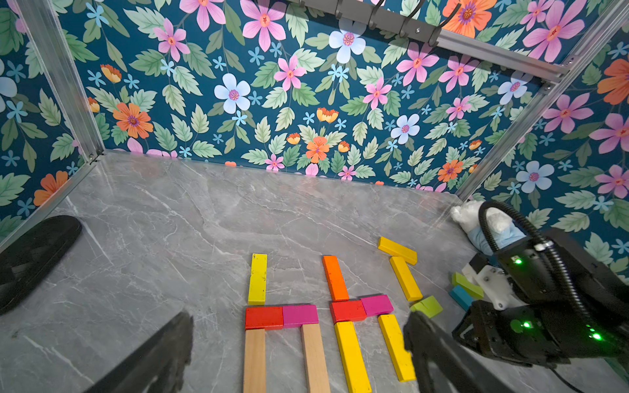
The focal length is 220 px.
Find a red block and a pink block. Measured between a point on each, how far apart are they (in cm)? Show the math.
Red block: pixel (265, 318), depth ≈ 35.3 cm
Pink block: pixel (300, 315), depth ≈ 36.9 cm
Gap in the image plane ≈ 5.6 cm
Depth gap = 36.9 - 35.3 = 1.6 cm
Total distance = √(gap in the image plane² + depth gap²) = √(5.6² + 1.6²) = 5.8 cm
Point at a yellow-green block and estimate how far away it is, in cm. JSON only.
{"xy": [391, 332], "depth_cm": 38.5}
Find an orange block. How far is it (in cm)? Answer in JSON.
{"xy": [339, 293], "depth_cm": 41.5}
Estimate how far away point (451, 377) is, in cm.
7.9
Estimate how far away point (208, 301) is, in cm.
36.4
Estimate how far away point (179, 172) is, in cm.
56.9
